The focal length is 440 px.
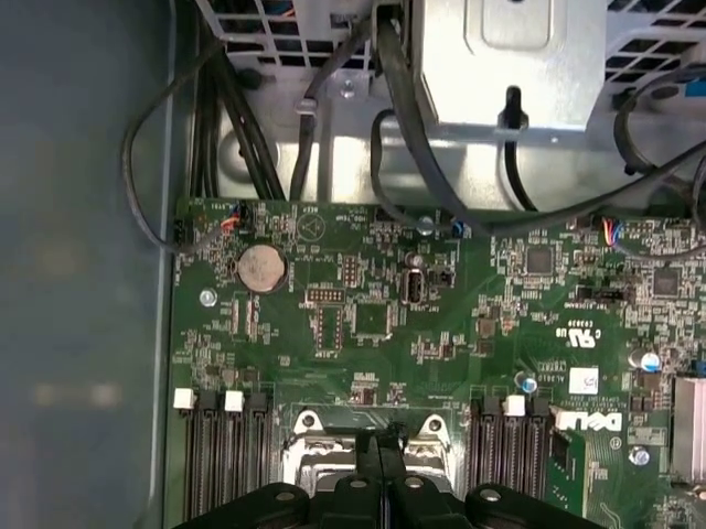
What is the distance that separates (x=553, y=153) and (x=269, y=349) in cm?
16.2

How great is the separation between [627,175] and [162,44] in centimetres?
21.8

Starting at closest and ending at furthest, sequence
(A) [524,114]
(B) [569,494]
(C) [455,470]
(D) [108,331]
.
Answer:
1. (A) [524,114]
2. (D) [108,331]
3. (B) [569,494]
4. (C) [455,470]

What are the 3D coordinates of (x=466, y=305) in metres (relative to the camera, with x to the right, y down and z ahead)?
(0.051, 0.016, 0.195)

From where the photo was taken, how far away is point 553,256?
19.6cm

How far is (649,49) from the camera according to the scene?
0.17 metres

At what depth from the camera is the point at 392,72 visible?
0.12 metres

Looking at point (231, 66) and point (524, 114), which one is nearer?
point (524, 114)

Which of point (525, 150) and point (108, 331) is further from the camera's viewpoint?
point (525, 150)

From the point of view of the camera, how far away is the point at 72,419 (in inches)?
5.09

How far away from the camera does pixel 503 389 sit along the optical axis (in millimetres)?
195

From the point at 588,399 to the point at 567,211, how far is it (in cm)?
8.5

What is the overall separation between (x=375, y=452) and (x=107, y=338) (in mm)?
98

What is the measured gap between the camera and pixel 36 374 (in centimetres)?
11.3

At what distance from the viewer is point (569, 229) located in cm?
19.6

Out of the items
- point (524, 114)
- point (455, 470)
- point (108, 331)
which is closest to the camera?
point (524, 114)

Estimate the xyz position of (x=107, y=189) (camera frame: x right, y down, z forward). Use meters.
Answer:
(-0.080, -0.027, 0.143)

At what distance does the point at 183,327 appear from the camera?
0.634 ft

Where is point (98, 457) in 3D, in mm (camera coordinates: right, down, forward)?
(-85, 63, 145)

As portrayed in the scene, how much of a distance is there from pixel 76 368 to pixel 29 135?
67 mm

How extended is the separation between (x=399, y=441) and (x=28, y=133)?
142mm

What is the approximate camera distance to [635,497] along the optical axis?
0.20 m
